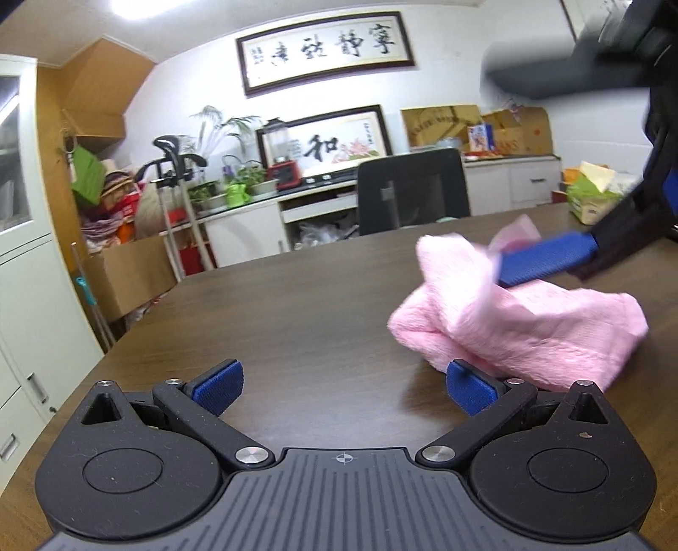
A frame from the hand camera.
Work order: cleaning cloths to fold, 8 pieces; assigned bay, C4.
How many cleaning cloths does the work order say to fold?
8 pieces

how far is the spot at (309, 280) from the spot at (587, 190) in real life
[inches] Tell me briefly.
20.3 in or so.

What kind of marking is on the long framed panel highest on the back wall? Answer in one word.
Calligraphy

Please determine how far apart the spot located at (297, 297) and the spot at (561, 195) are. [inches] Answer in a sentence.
They're about 51.7 in apart.

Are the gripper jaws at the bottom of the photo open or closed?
The gripper jaws are open, with a gap between them.

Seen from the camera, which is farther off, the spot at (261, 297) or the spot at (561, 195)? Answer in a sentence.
The spot at (561, 195) is farther.

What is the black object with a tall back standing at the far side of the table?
It is an office chair.

